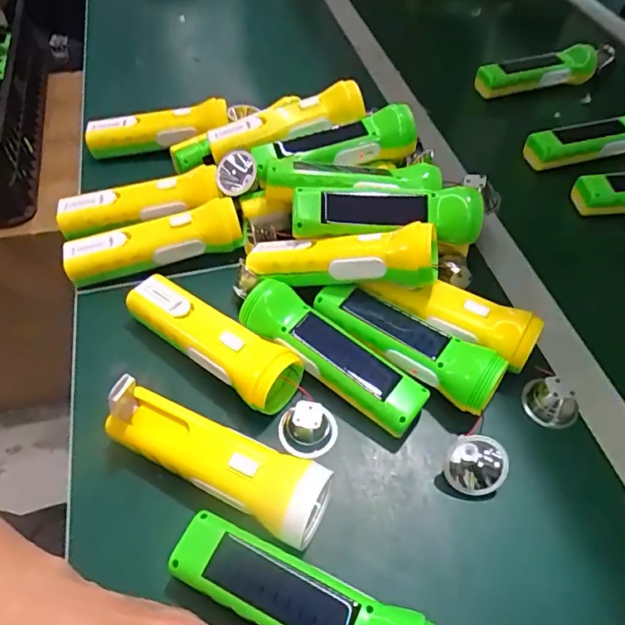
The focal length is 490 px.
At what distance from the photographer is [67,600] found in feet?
0.898

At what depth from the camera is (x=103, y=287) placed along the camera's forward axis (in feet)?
1.526

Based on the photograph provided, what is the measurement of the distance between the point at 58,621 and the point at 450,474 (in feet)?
0.856

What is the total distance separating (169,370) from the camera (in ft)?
1.377

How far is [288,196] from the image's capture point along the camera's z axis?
460 mm

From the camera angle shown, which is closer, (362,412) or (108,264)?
(362,412)

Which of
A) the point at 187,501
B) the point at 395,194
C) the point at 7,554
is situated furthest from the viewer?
the point at 395,194

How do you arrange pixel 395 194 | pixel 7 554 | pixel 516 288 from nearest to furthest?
pixel 7 554 → pixel 395 194 → pixel 516 288

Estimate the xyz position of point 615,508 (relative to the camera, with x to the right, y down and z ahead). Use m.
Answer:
(0.222, 0.143, 0.359)

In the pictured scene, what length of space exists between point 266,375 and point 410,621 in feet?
0.596

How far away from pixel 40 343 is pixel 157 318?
2.332 feet

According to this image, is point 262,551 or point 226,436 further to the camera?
point 226,436

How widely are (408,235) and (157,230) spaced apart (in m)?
0.238

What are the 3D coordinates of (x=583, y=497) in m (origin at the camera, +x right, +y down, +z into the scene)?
(0.202, 0.139, 0.367)

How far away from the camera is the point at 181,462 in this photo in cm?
33.7

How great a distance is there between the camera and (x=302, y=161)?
48.4 centimetres

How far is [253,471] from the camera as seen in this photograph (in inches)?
12.74

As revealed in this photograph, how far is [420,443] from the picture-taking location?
0.384 m

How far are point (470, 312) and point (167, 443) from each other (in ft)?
0.847

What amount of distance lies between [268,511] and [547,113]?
2.411ft

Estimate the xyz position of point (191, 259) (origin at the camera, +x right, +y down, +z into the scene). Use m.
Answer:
(-0.117, -0.052, 0.477)

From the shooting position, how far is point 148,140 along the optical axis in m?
0.586
